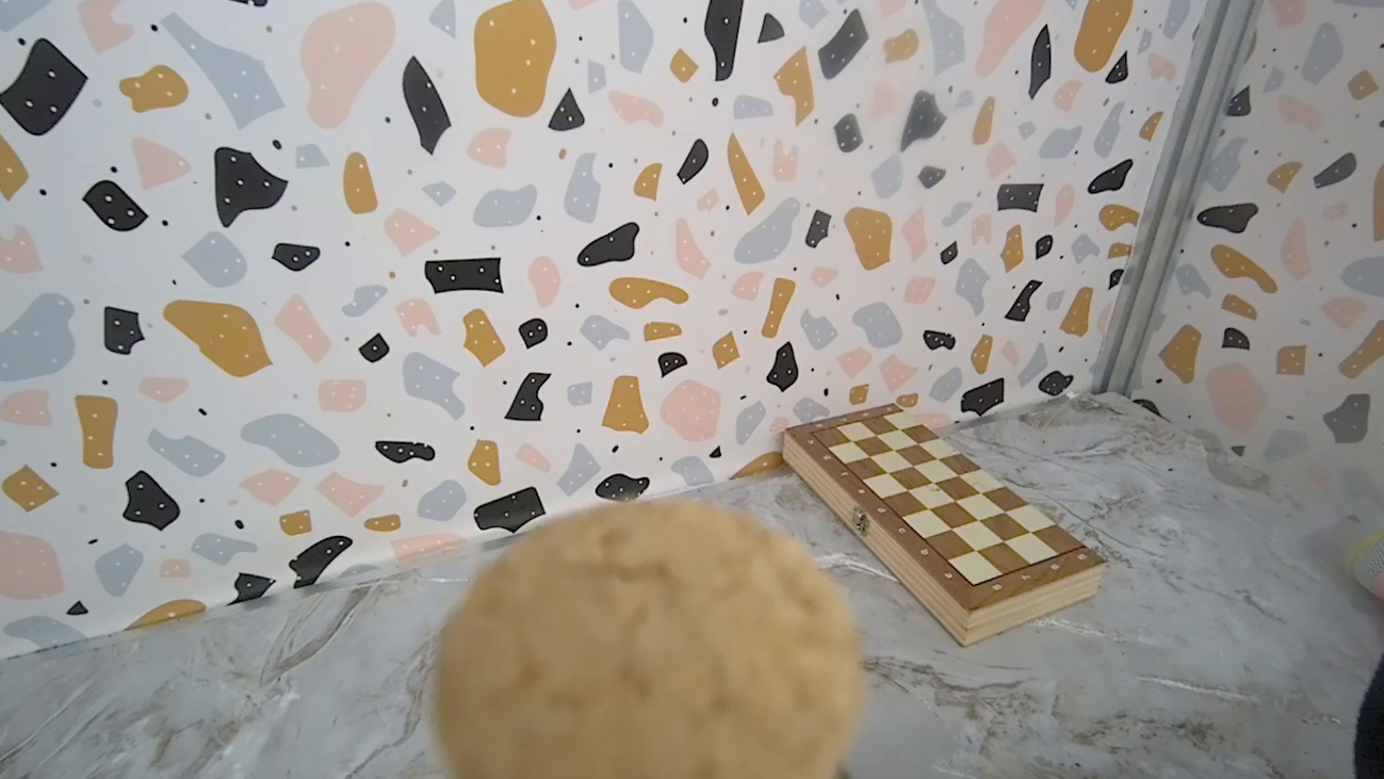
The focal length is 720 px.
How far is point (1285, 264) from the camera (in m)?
0.642
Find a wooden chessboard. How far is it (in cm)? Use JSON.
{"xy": [980, 555], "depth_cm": 51.1}
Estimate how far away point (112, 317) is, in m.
0.440
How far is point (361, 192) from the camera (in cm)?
46.2
